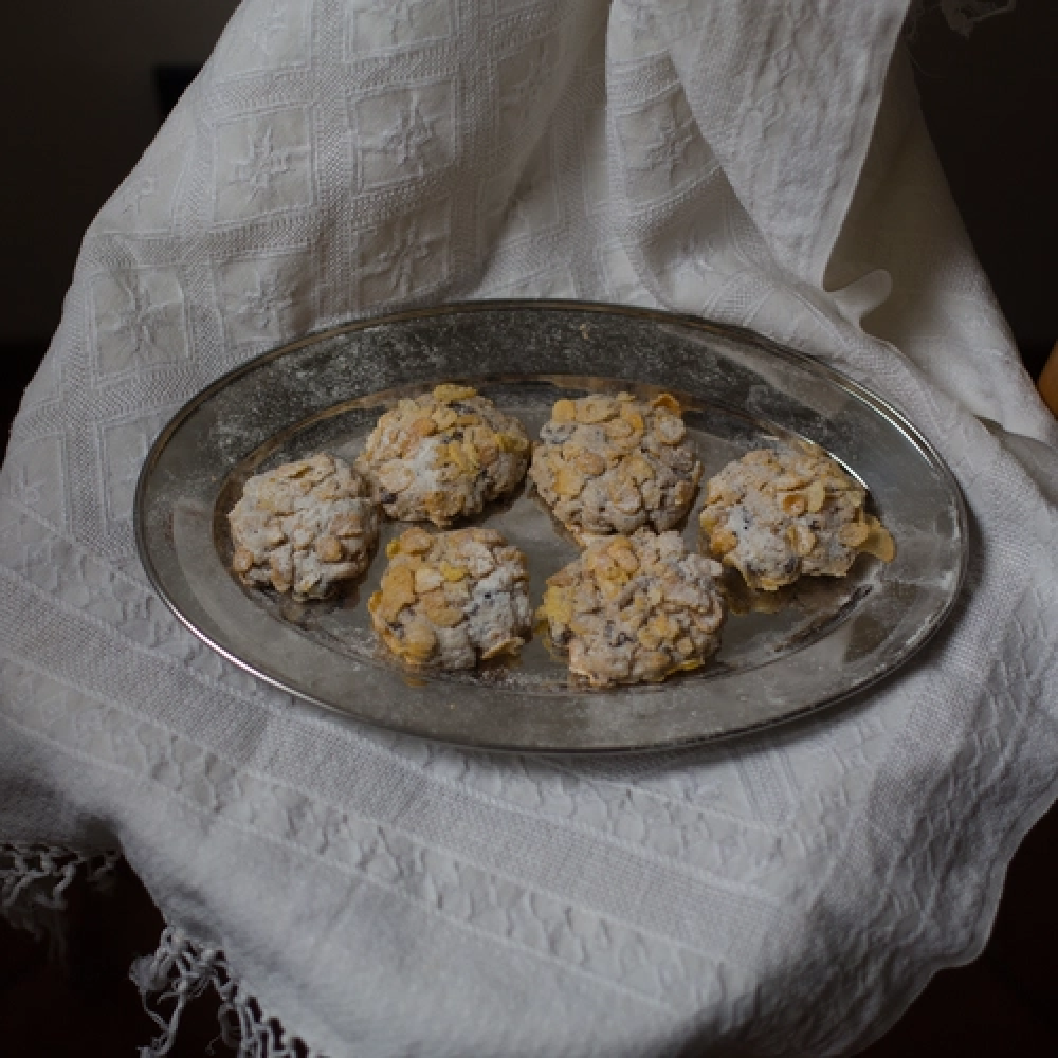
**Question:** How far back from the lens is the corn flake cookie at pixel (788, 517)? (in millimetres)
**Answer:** 696 mm from the camera.

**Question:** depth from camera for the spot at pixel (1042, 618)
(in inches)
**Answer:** Depth: 26.9 in.

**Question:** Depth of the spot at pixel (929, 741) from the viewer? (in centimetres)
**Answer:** Roughly 64.3 cm from the viewpoint.

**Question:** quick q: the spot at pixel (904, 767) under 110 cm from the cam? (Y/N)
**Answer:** Y

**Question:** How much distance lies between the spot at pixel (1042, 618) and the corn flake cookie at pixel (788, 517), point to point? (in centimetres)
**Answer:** The distance is about 9.4 cm.

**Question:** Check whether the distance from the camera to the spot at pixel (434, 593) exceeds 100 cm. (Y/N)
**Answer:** N

